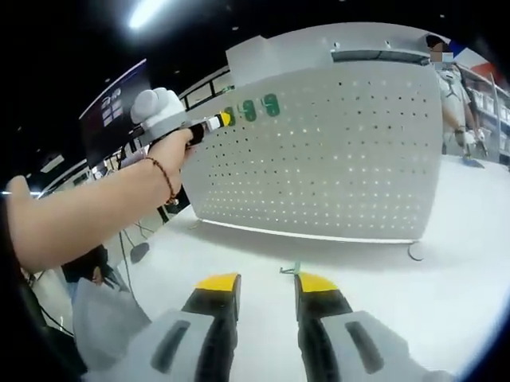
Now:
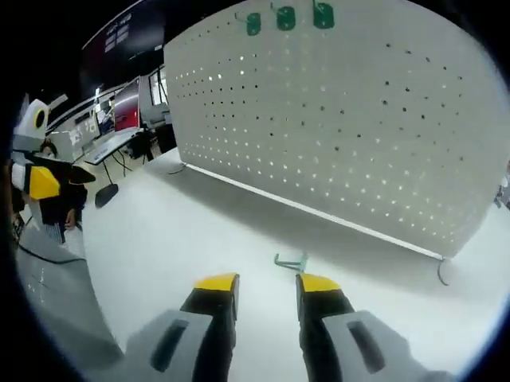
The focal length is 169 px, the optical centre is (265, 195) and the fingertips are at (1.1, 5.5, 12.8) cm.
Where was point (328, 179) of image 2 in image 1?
[313, 204]
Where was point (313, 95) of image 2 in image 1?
[289, 152]
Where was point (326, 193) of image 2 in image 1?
[314, 213]
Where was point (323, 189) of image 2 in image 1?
[312, 211]
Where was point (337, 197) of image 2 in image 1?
[323, 214]
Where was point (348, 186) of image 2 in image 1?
[327, 205]
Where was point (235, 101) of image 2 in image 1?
[231, 164]
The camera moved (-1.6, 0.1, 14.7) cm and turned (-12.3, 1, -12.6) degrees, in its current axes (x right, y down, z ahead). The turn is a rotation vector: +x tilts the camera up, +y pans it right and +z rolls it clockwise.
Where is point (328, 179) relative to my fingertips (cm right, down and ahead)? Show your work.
In image 1: (313, 204)
Lens distortion: too large to triangulate
Estimated depth ≈ 23.8 cm
Right of the camera ≈ 9.4 cm
Down from the camera ≈ -2.4 cm
From the fingertips = (right, down, depth) − fingertips = (9.4, -2.4, 23.8) − (1.1, 5.5, 12.8) = (8.3, -7.9, 11.0) cm
Between the fingers? no
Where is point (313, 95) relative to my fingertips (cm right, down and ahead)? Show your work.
In image 1: (289, 152)
Lens distortion: too large to triangulate
Estimated depth ≈ 18.3 cm
Right of the camera ≈ 6.2 cm
Down from the camera ≈ -12.8 cm
From the fingertips = (right, down, depth) − fingertips = (6.2, -12.8, 18.3) − (1.1, 5.5, 12.8) = (5.1, -18.3, 5.5) cm
Between the fingers? no
